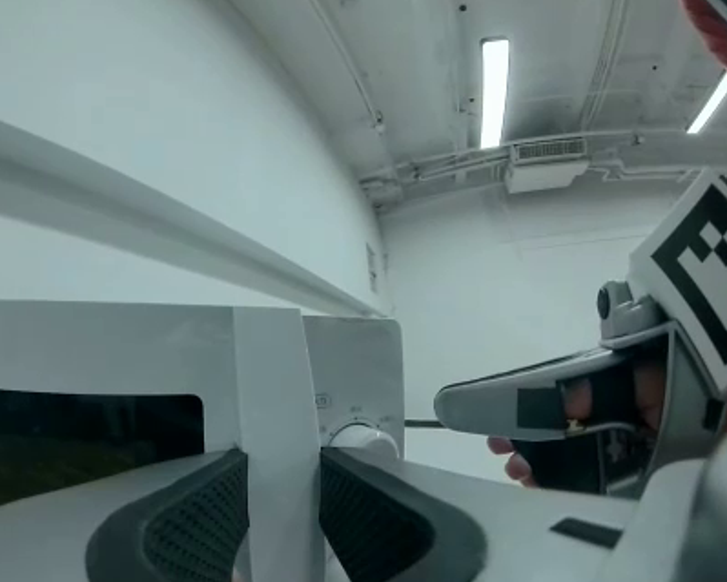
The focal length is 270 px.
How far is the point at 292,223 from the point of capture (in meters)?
1.448

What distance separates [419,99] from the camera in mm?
2486

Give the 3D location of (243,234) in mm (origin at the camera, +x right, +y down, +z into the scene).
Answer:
(-464, -233, 1010)

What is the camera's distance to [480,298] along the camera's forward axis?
3481 mm

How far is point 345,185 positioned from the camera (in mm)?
2670

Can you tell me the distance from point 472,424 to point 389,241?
3924mm

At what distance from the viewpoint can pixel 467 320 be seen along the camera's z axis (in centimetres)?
347.6

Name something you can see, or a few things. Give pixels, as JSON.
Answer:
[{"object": "knob", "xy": [363, 438]}, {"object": "dark door window", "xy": [8, 431]}]

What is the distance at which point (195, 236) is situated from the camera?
0.928 metres

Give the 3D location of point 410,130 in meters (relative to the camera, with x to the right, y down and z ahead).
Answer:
(0.573, -1.717, 2.881)

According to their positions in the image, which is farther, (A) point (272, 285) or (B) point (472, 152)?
(B) point (472, 152)

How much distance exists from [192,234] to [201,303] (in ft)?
0.909

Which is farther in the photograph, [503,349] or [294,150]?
[503,349]

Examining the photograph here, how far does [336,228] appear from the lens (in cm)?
216.1

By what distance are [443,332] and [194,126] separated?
3351 millimetres

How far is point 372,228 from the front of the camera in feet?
11.555

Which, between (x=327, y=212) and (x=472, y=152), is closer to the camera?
(x=327, y=212)

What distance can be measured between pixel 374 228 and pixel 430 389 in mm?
2146
